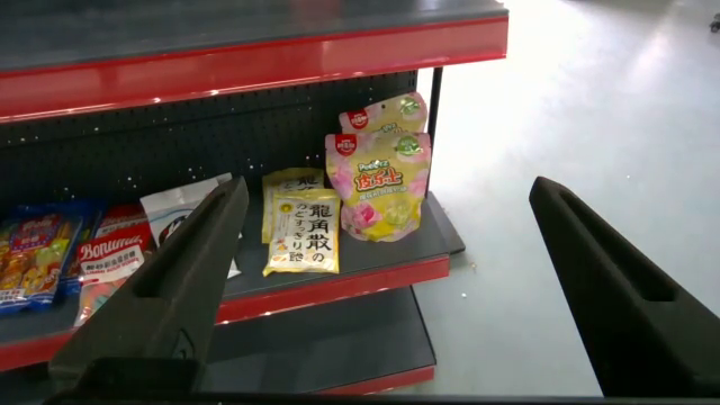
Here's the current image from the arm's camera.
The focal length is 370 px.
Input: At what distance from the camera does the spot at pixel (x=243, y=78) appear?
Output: 1 ft.
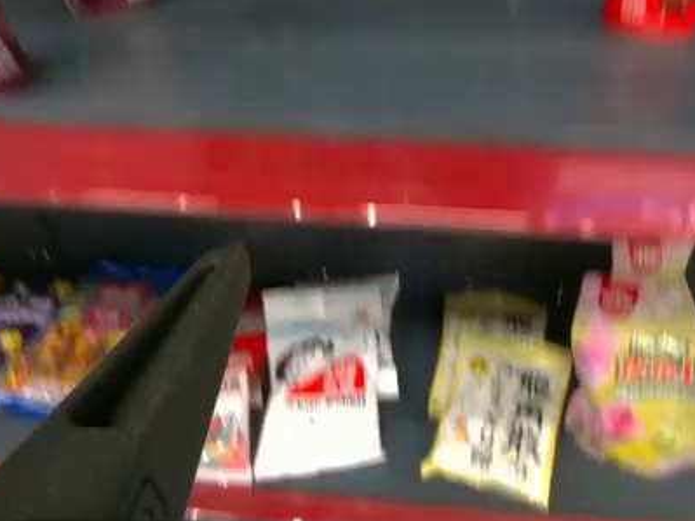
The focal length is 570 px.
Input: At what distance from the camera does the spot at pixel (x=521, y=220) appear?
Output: 1 ft.
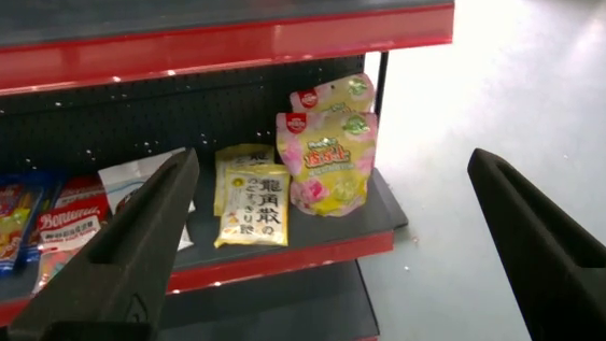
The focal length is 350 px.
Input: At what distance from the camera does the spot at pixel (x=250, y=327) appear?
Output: 3 ft.
